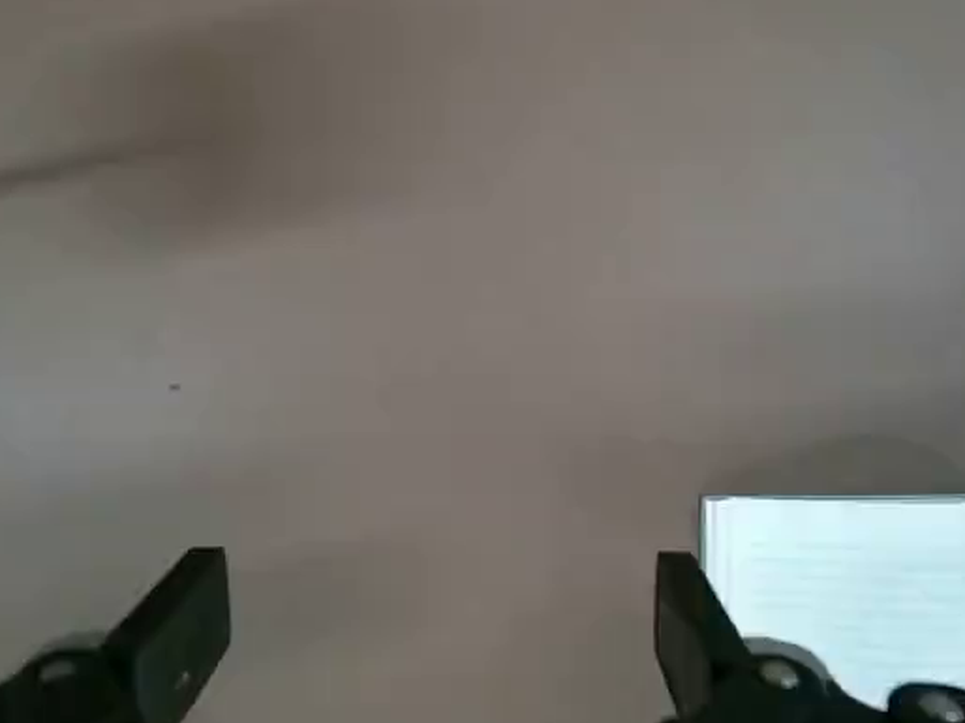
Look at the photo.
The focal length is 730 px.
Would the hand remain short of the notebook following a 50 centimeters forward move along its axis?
no
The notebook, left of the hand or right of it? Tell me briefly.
Right for the notebook.
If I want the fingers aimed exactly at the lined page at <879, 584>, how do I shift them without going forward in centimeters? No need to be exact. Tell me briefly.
Approximately 20 centimeters to the right and 11 centimeters down.
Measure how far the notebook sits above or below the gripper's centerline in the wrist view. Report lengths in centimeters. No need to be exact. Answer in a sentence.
Nudge it 11 centimeters down.
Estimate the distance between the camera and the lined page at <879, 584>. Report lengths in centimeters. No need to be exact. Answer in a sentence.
The lined page at <879, 584> sits about 36 centimeters away.
